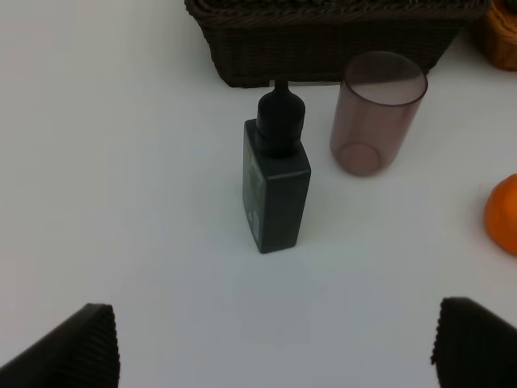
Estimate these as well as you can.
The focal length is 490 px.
Prompt: Which way must the camera pan, left or right, for the mauve cup to arrive at the middle of the frame?
(A) right
(B) left
Response: (A) right

Prompt: Should someone push the mauve cup leftward, as the camera sees it, to bring it within the gripper's reach?
(A) yes
(B) no
Response: (A) yes

Prompt: After applying np.flipud to the image, which would appear lower, the mauve cup or the orange seen at (502, 205)?
(A) the mauve cup
(B) the orange
Response: (A) the mauve cup

Prompt: Does dragging the orange seen at (502, 205) leftward take it away from the middle of the image?
(A) yes
(B) no
Response: (B) no

